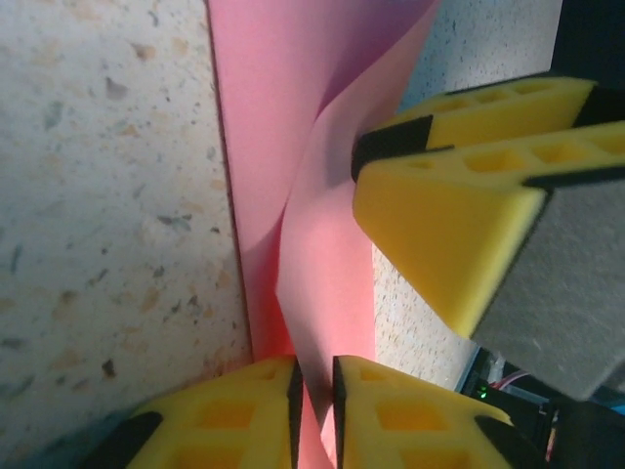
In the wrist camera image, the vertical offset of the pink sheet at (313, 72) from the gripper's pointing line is 2.6 inches up.
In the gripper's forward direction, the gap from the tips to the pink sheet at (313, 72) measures 1.1 inches.
